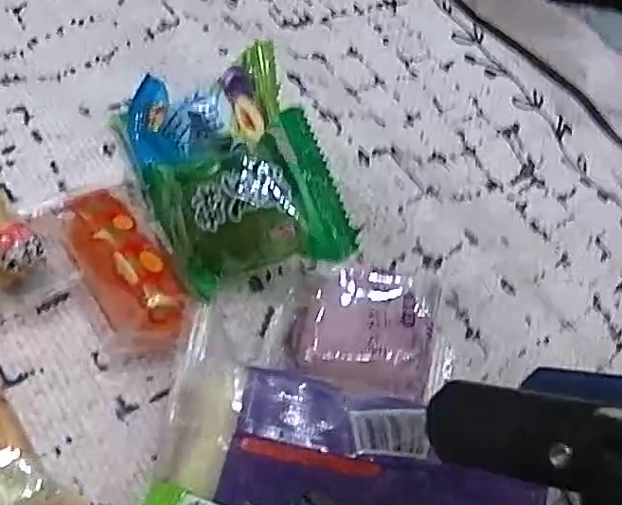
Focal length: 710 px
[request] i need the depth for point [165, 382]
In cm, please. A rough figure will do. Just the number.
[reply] 20
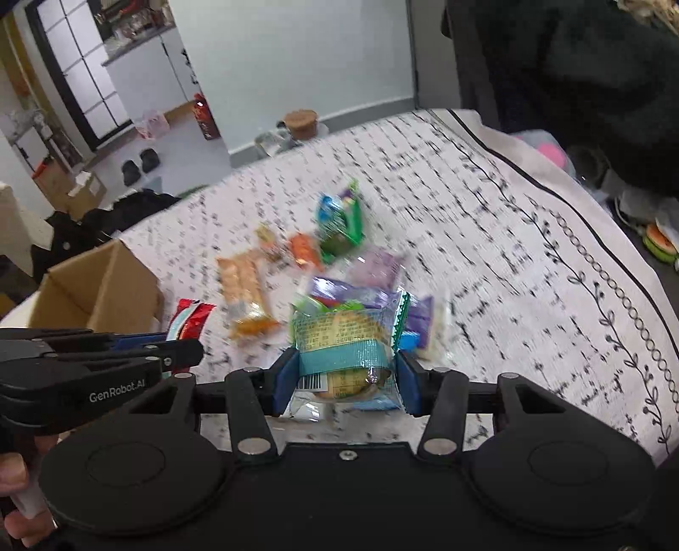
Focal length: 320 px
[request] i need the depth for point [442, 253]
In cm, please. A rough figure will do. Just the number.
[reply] 27
